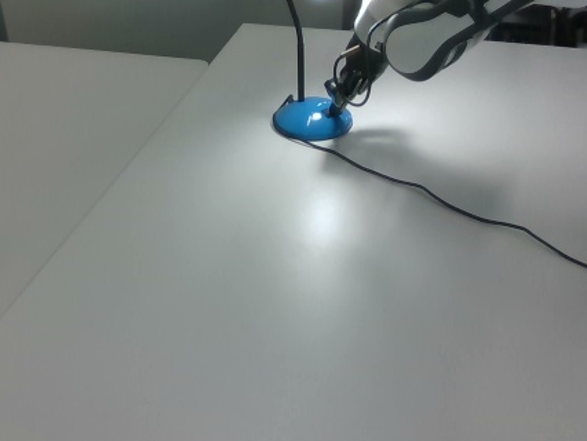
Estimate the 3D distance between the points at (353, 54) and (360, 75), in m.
0.05
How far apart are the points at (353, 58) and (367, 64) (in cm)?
2.4
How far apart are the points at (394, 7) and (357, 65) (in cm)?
12.8
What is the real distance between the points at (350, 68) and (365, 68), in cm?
2.6
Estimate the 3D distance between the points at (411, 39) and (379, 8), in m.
0.14
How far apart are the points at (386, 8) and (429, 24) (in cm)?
14.1
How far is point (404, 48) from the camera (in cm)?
115.8
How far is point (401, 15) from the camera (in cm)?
116.0
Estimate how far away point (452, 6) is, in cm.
109.9
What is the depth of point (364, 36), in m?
1.30
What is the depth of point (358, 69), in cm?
135.5
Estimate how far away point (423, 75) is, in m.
1.18
